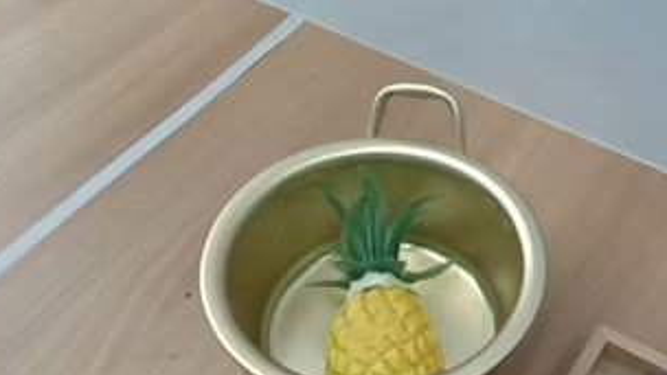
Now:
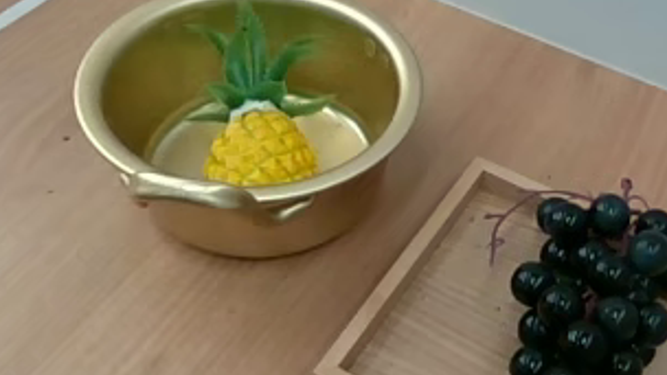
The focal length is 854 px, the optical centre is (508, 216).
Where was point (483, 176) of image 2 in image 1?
[608, 347]
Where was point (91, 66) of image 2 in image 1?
[215, 244]
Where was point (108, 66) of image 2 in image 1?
[231, 241]
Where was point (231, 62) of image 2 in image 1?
[351, 231]
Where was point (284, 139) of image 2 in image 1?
[406, 323]
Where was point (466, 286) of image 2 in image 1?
out of view
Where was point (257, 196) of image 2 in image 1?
out of view
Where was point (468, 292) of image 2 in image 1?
out of view
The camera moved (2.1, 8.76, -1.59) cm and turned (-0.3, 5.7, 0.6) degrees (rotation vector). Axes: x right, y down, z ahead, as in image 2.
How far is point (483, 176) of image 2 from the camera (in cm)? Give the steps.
In image 1: (608, 347)
Lens distortion: small
Corrected for the turn = (608, 347) rotated by (0.3, -5.7, -0.6) degrees = (524, 341)
Shift in y = 341 - 176 = 165 px
Pixels from centre = 341 - 216 = 125 px
Depth = (focal length * move down - pixels from centre * move ahead) / shift = (854 * 8.76 - 125 * (-1.59)) / 165 = (7481.04 - (-198.75)) / 165 = 7679.79 / 165 = 46.5 cm
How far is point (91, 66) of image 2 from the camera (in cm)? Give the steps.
In image 1: (215, 244)
Lens distortion: small
Corrected for the turn = (215, 244) rotated by (0.3, -5.7, -0.6) degrees = (117, 244)
Shift in y = 244 - 66 = 178 px
Pixels from centre = 244 - 216 = 28 px
Depth = (focal length * move down - pixels from centre * move ahead) / shift = (854 * 8.76 - 28 * (-1.59)) / 178 = (7481.04 - (-44.52)) / 178 = 7525.56 / 178 = 42.3 cm
